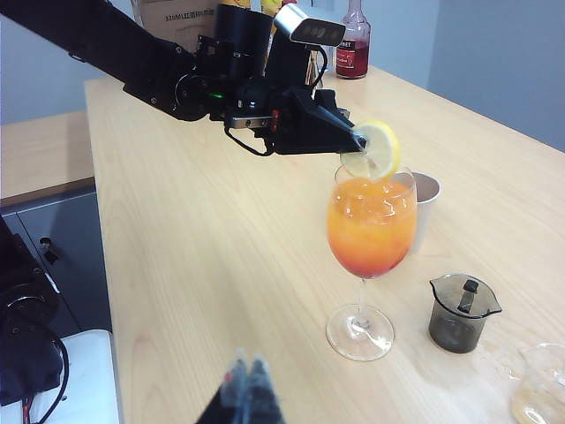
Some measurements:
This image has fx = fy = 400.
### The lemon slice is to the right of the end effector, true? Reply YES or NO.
YES

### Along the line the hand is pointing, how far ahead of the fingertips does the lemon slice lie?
That'd be 9.7 inches.

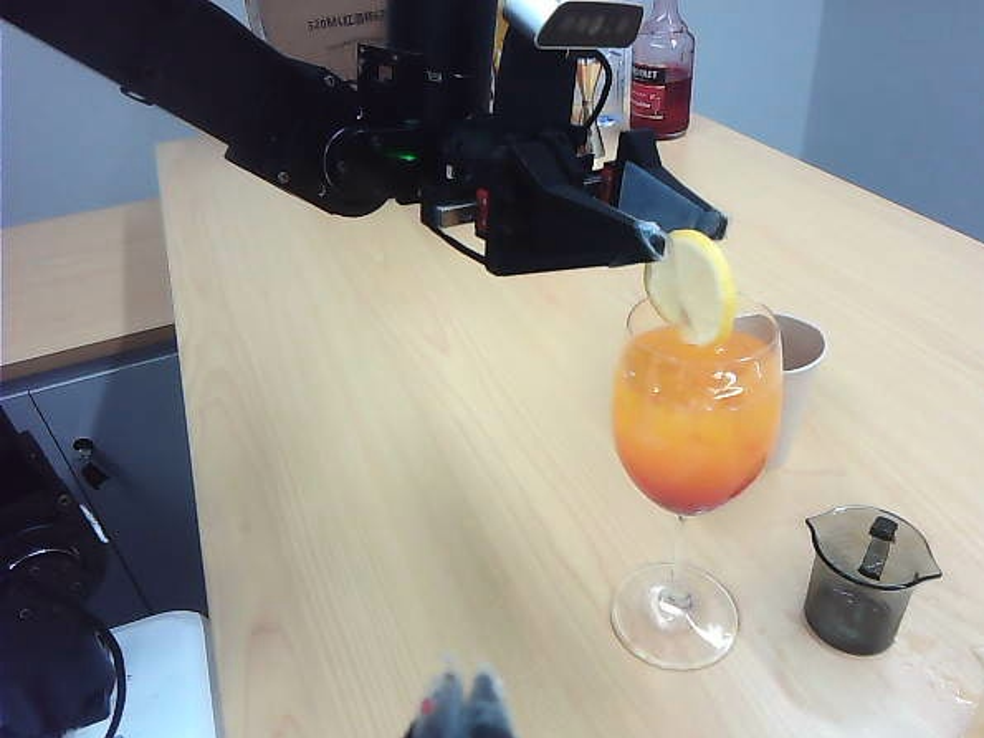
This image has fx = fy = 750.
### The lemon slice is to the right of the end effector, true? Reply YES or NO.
YES

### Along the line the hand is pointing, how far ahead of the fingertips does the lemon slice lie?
That'd be 10.1 inches.

